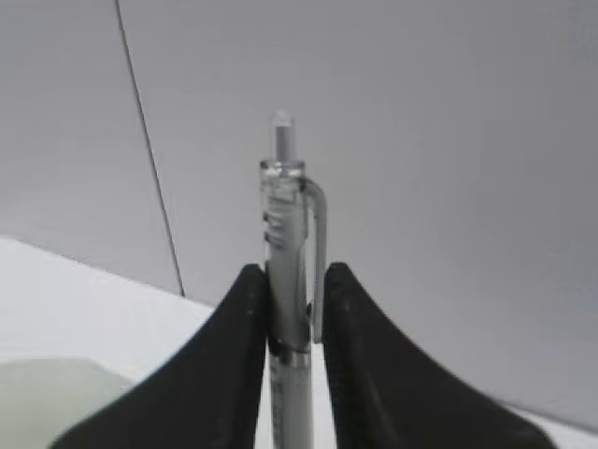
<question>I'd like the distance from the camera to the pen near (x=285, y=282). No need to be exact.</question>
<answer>approx. 11 cm</answer>
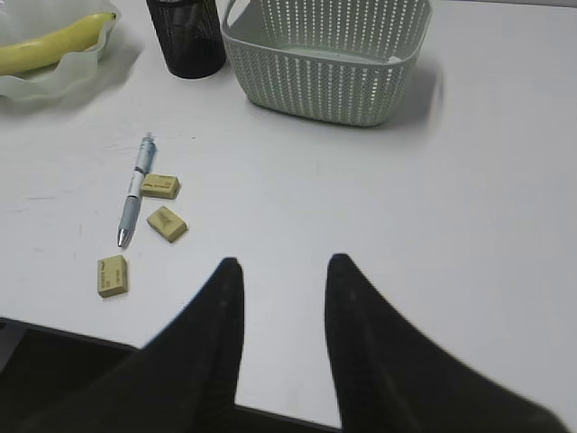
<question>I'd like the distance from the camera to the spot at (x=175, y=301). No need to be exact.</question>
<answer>approx. 36 cm</answer>
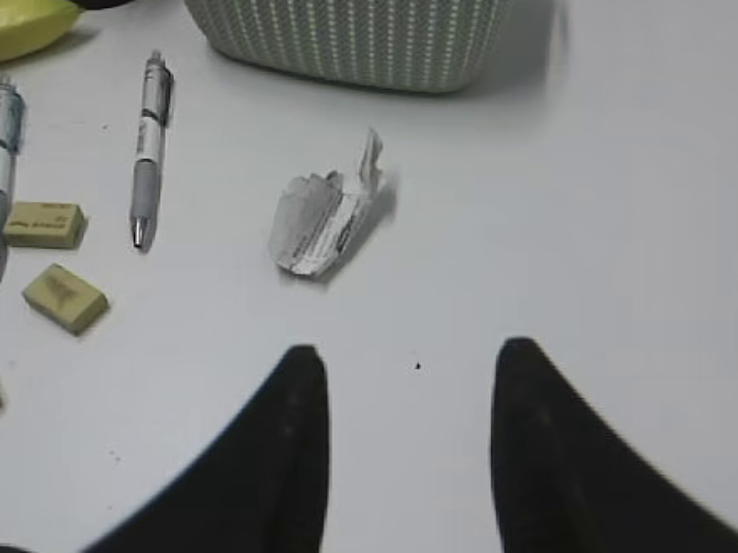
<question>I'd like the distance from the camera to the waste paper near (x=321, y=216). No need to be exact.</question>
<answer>approx. 41 cm</answer>
